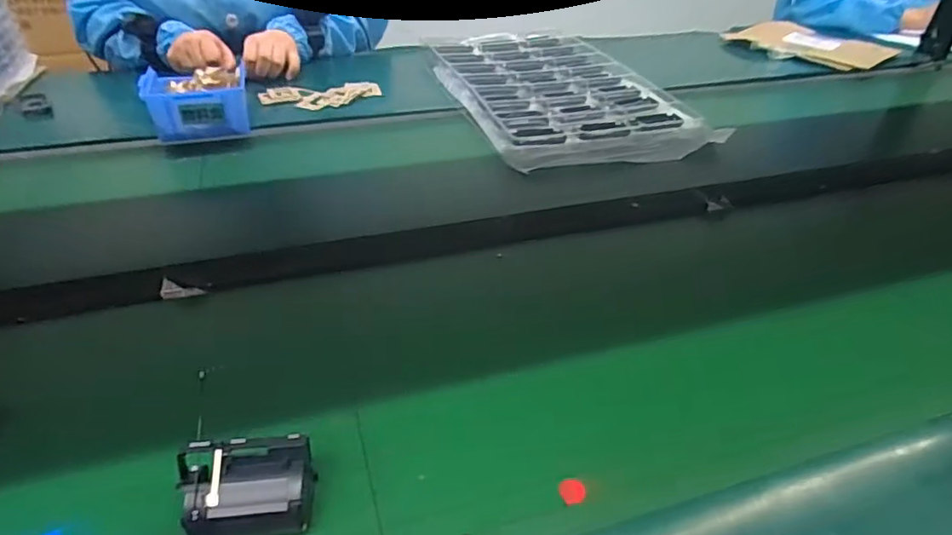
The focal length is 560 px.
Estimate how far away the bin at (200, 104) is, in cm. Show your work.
Endpoints: (138, 95), (246, 95)
True size ≈ 14.7 cm
Size in pixels = 246 - 138 = 108 px
Depth = focal length × true size / size in pixels = 560 × 14.7 / 108 = 76.2 cm
